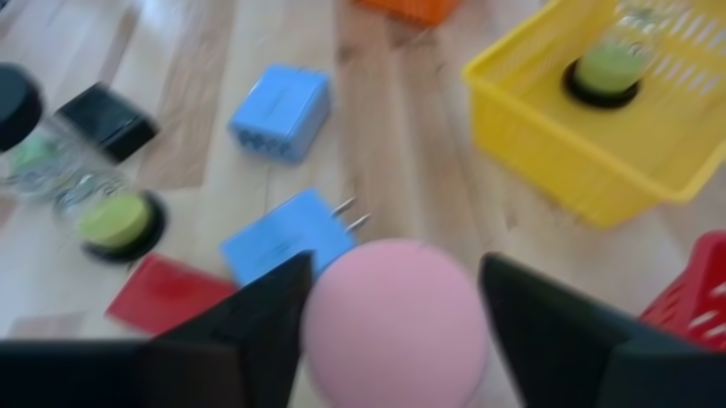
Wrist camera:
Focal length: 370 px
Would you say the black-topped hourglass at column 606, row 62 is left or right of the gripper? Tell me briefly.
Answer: Right.
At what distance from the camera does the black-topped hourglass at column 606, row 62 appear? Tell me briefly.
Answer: 222 millimeters, roughly.
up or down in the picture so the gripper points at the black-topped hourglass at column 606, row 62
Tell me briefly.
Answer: The gripper should go up.
